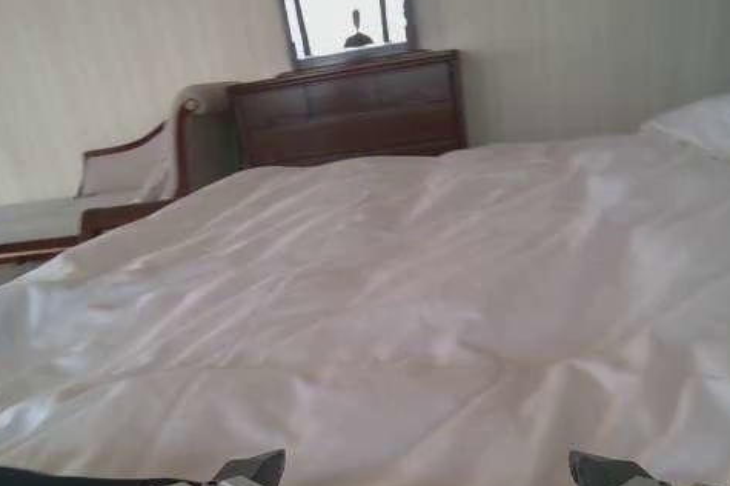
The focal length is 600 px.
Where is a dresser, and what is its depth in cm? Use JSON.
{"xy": [392, 105], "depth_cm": 291.9}
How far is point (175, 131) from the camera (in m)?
2.814
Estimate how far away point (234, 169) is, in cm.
338.1
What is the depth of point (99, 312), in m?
0.719
